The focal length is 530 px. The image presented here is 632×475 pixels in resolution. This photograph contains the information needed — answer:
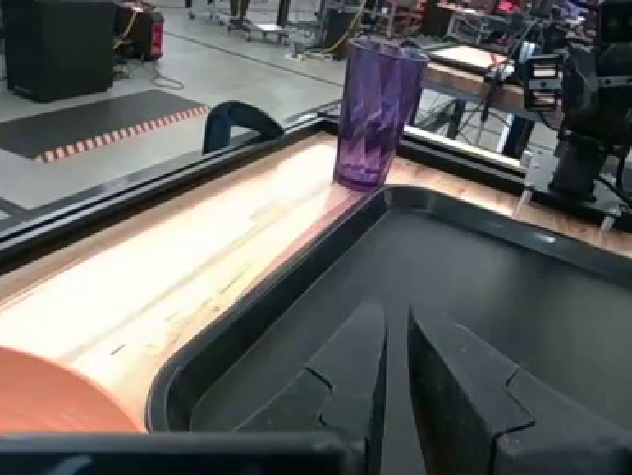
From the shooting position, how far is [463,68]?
1636 mm

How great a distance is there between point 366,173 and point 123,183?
10.68 inches

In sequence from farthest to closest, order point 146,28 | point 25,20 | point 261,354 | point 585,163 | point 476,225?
1. point 146,28
2. point 25,20
3. point 585,163
4. point 476,225
5. point 261,354

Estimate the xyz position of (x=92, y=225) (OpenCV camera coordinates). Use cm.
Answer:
(-17.8, -0.9, 43.9)

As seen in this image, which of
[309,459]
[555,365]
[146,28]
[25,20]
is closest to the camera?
[309,459]

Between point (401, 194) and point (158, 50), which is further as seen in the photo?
point (158, 50)

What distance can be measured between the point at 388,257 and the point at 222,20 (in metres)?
5.398

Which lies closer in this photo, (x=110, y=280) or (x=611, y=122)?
(x=110, y=280)

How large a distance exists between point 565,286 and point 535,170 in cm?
28.2

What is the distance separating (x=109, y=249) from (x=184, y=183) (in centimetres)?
13.4

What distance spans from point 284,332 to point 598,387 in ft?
0.748

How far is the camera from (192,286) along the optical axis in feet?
1.308

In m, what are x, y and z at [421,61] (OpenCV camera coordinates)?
(0.115, -0.192, 0.573)

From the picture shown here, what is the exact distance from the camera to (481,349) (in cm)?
8.1

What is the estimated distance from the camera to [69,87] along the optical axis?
10.103 ft

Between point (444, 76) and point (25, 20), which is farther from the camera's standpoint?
point (25, 20)

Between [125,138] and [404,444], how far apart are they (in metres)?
2.766

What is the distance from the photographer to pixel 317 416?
2.42 inches

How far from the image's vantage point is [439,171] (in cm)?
74.0

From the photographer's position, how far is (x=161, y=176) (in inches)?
20.32

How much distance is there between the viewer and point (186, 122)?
124.98 inches

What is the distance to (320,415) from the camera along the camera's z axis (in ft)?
0.203

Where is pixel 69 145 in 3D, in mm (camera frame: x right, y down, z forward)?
(-1167, -439, 2608)
